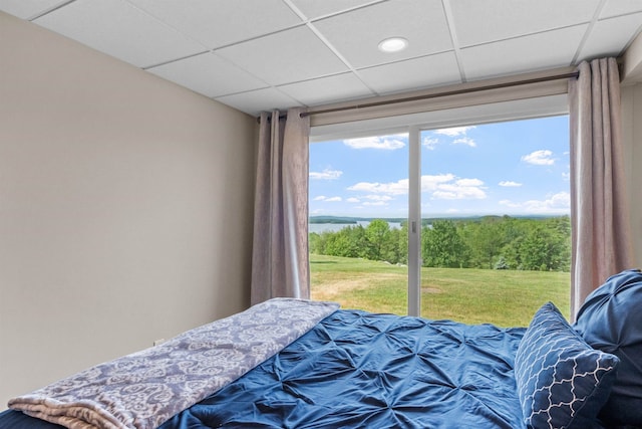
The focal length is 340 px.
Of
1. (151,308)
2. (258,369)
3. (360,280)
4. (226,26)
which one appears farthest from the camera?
(360,280)

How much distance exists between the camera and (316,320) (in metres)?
1.80

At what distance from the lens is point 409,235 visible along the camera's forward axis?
2938mm

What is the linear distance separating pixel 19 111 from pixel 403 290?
2.88 metres

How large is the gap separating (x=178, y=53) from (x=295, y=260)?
1.87m

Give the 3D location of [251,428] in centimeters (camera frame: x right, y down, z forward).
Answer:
(-18, 56, 89)

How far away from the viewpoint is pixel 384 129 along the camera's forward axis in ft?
10.1

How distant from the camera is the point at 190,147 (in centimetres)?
286

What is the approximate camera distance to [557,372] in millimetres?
886

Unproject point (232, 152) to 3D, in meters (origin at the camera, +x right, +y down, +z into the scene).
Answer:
(-0.85, -0.60, 3.30)

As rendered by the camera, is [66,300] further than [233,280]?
No

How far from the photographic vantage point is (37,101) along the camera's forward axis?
6.32ft

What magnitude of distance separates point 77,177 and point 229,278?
1570 mm

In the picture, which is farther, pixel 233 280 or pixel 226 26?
pixel 233 280

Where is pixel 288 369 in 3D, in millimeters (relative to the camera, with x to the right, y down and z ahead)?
(-121, 575, 1279)

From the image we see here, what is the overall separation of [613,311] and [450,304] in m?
1.92

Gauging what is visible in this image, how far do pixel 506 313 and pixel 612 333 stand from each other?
1928 mm

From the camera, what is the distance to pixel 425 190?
2.95m

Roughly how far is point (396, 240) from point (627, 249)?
1533mm

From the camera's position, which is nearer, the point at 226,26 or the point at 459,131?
the point at 226,26

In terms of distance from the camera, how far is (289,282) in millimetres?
3141

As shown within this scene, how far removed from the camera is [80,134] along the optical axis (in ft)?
6.94

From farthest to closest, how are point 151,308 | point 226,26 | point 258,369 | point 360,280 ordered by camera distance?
1. point 360,280
2. point 151,308
3. point 226,26
4. point 258,369
